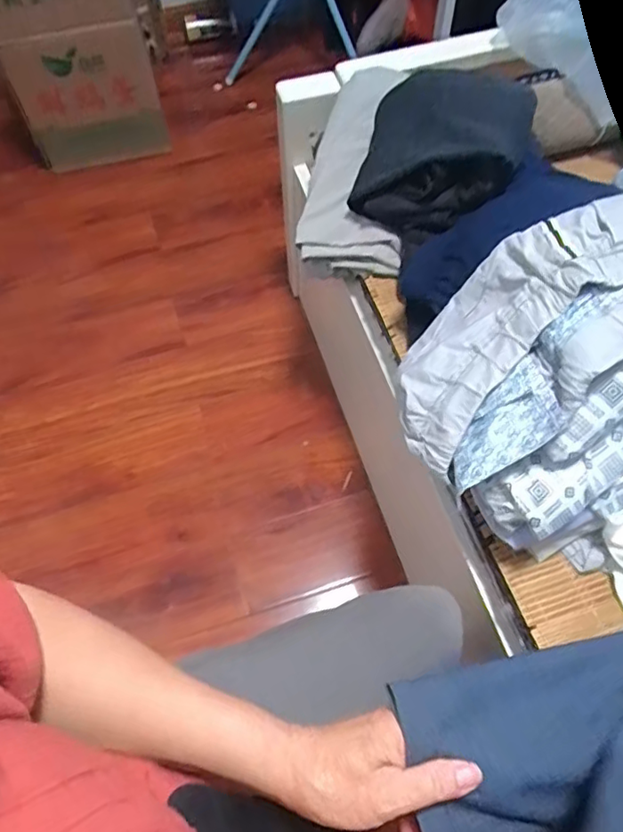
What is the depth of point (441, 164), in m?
0.731
